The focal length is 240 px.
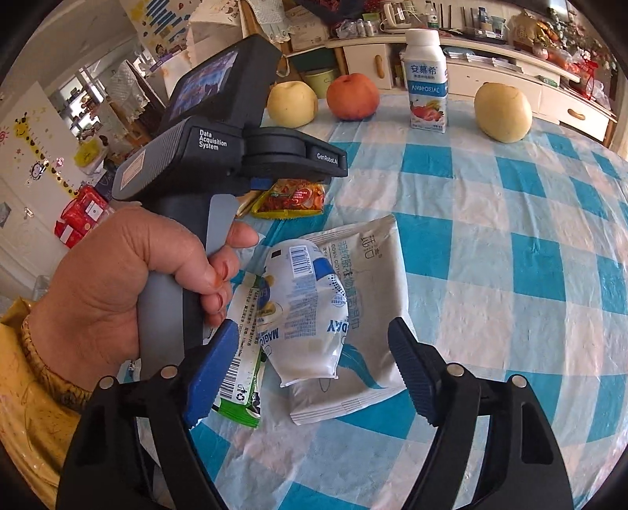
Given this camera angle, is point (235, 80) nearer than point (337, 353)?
Yes

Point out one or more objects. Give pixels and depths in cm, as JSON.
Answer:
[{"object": "milk bottle", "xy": [427, 77], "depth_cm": 19.2}, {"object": "white pouch", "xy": [310, 310], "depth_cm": 14.1}]

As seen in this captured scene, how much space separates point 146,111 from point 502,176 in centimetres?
170.4

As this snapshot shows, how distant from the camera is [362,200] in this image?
22.1 centimetres

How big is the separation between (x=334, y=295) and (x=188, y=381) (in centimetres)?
9.7

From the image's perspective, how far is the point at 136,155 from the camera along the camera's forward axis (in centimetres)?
8.0

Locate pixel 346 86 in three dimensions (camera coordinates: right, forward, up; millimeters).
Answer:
(42, 265, 235)

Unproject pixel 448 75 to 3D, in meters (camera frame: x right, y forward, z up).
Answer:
(0.680, 0.821, 0.944)

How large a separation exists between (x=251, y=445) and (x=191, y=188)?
17.1 cm

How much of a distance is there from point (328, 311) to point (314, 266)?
31mm

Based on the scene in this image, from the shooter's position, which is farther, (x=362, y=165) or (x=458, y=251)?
(x=362, y=165)

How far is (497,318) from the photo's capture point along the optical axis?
13.0cm

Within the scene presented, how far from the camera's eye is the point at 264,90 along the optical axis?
0.360 ft

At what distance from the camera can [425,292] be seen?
0.159m

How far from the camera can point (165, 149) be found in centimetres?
6.9

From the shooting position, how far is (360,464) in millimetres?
109

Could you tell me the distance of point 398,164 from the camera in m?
0.234

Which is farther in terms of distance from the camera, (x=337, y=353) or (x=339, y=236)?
(x=339, y=236)
